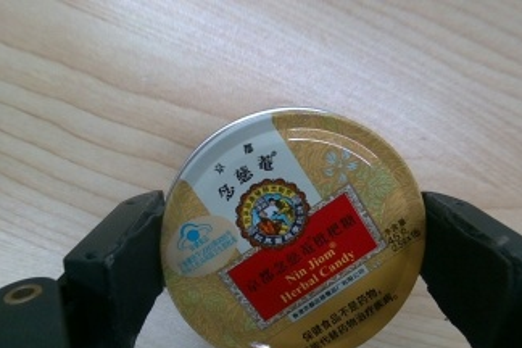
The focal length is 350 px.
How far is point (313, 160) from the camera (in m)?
0.07
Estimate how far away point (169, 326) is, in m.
0.13
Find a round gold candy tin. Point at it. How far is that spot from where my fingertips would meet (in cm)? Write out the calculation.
Where the fingertips would meet: pixel (289, 213), depth: about 11.2 cm
Round gold candy tin: pixel (292, 240), depth: about 7.6 cm
Forward = object depth - fingertip depth = 7.6 - 11.2 = -3.6 cm
Right of the fingertips: about -0.2 cm
Down from the fingertips: about 0.4 cm
Distance = sqrt(forward^2 + right^2 + down^2) = sqrt((-3.6)^2 + (-0.2)^2 + 0.4^2) = 3.6 cm
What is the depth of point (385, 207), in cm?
7.7
